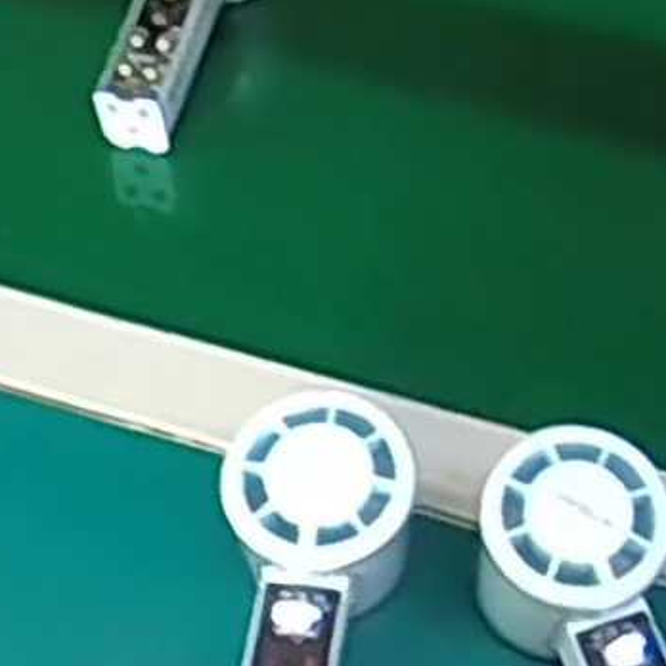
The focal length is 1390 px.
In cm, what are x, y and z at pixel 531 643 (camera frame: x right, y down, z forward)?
(6.4, 10.1, 45.3)

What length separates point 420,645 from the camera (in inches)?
18.16

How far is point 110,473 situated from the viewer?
0.500 meters

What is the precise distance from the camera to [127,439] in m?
0.508

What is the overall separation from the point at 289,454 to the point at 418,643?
81mm

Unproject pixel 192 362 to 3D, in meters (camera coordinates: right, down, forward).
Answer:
(-0.051, 0.011, 0.521)

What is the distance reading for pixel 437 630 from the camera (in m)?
0.463

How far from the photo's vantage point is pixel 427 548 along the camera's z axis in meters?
0.476

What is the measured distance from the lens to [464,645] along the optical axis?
0.459m

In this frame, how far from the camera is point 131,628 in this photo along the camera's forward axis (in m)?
0.466

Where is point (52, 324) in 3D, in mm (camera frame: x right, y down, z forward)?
(-103, -4, 535)

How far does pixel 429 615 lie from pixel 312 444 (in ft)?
0.250

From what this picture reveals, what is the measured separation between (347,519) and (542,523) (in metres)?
0.059

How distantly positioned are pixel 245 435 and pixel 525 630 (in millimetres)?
111

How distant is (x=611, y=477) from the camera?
424 millimetres

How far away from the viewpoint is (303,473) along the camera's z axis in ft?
1.417
